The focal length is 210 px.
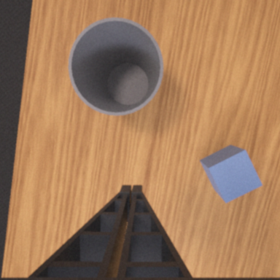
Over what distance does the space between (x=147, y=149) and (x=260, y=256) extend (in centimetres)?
24.3

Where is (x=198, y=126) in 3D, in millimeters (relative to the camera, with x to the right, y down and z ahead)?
(85, -20, 302)

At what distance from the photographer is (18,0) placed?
0.965 meters

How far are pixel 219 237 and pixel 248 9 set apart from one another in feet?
1.098

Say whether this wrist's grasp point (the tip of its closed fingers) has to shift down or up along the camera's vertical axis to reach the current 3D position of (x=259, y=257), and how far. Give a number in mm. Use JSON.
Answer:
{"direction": "down", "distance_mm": 142}

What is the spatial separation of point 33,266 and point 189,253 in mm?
248

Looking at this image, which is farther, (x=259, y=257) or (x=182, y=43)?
(x=259, y=257)

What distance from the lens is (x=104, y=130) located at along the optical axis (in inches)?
12.24

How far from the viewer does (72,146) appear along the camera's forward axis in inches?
12.45

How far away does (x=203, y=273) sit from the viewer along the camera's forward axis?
12.76 inches

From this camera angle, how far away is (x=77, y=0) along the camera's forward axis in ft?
0.967

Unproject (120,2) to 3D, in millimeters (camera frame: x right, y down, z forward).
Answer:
(-27, -190, 291)

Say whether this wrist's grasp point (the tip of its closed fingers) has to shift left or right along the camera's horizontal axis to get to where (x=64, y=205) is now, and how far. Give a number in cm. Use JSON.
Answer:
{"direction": "left", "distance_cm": 11.0}

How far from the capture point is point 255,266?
31.8cm

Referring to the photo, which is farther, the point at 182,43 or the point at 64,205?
the point at 64,205

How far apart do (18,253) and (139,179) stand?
0.225 metres

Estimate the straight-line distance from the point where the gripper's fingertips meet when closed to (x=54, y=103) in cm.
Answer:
22.5

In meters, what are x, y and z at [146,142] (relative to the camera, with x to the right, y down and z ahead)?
(0.010, 0.004, 0.309)

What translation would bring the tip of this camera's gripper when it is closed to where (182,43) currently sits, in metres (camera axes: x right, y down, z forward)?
(0.064, -0.175, 0.147)

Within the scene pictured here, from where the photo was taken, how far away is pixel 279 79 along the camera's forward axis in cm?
28.7

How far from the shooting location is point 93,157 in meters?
0.316

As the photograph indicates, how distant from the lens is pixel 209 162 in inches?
10.73

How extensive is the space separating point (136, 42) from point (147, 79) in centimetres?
7.3

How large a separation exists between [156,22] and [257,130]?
0.694 feet
